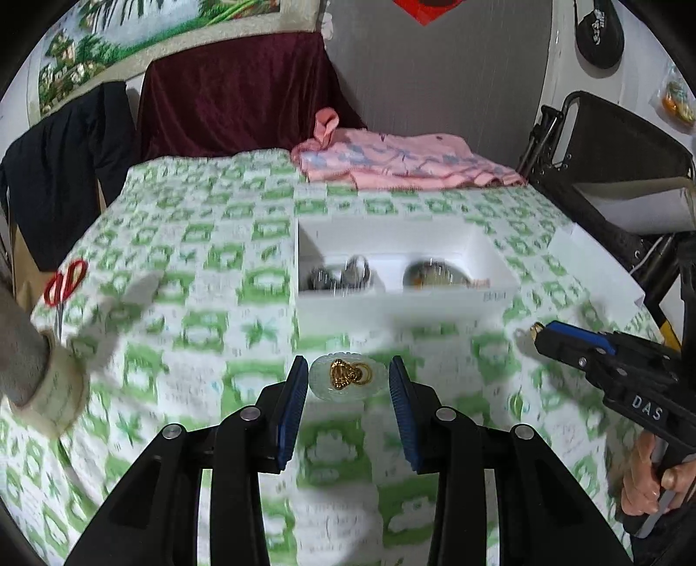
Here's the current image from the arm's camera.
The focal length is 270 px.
Comparing the pale pendant near (347, 378) and the point at (180, 429), the smaller distance from the camera belongs to the point at (180, 429).
Checking the point at (195, 369) against the tablecloth near (196, 279), the farther from the camera turns out to be the tablecloth near (196, 279).
Between the point at (201, 107) and the point at (229, 331), the one lying at greater depth is the point at (201, 107).
In this photo, of the point at (195, 105) and the white box near (405, 301), the one closer to the camera is the white box near (405, 301).
Looking through the camera, the point at (559, 355) is about 5.0 in away.
The point at (415, 264) has a depth from the camera of 9.9 in.
The direct distance between the tablecloth near (196, 279) and the pale pendant near (347, 378) works out to 7.3 in.
A straight line from the point at (180, 429) to the white box near (405, 301) would be 6.1 in long.
